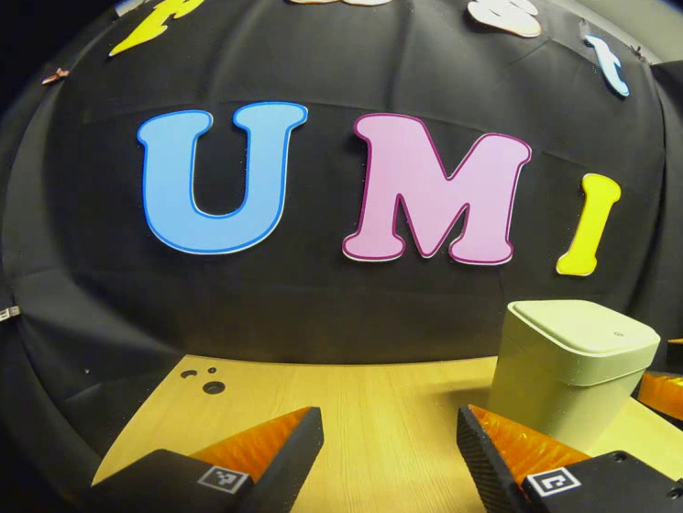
In the comparison between the spot at pixel <502, 264> and the wooden bench at <387, 492>, the closer to the camera is the wooden bench at <387, 492>.
From where the picture was taken, the spot at pixel <236, 99> is about 429 millimeters away.
Relative to the camera, the spot at pixel <587, 260> sits at a depth of 530 millimeters.
From where the picture was taken, the garbage bin at <568, 370> is about 223 millimeters away.
Measured from the camera, the spot at pixel <375, 370> is 648 millimeters away.
The scene depth at the spot at pixel <460, 186> is 499 millimeters.
From the look of it, the spot at pixel <419, 395> is 543 millimeters from the camera.
